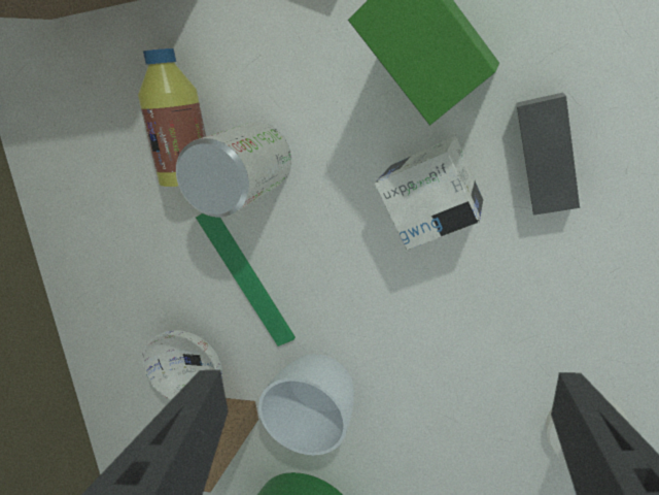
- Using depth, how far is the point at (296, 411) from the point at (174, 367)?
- 18.3 cm.
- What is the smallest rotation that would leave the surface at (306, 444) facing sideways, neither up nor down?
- 2 degrees.
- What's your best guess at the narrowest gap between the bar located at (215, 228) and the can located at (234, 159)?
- 5.6 cm.
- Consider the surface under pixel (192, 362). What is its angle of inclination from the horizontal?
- 1 degree.
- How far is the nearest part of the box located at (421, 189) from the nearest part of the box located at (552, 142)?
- 4.6 cm.
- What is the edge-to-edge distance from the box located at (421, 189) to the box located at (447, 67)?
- 3.2 cm.
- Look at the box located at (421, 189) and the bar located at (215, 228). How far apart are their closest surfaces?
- 21.2 cm.
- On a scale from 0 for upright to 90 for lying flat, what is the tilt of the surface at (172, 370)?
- 51 degrees.
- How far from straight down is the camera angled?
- 29 degrees.
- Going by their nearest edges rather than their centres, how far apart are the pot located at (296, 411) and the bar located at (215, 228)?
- 2.4 cm.
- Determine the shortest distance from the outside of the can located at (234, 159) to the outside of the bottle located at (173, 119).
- 1.4 cm.
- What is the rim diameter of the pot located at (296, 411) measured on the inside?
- 10.2 cm.
